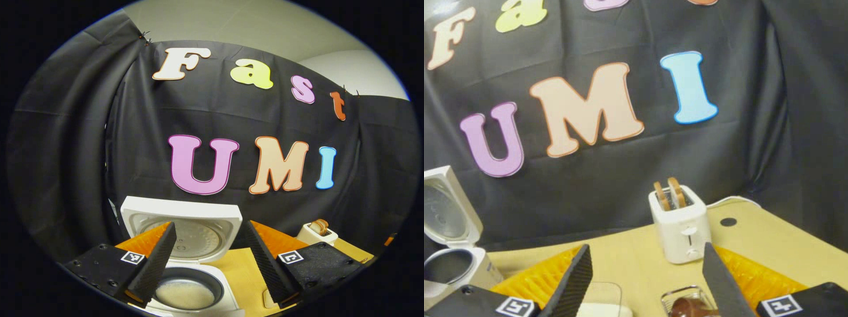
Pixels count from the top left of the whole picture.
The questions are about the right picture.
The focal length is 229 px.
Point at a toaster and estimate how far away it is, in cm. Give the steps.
Pixel: (680, 226)
Edges: (656, 227), (706, 212)
Size in pixels = sqrt((706 - 656)^2 + (227 - 212)^2) = 52 px
Real size: about 12.4 cm
Depth = focal length * real size / size in pixels = 229 * 12.4 / 52 = 54.6 cm
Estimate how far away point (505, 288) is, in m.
0.075
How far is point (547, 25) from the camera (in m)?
0.691
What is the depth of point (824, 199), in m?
0.769
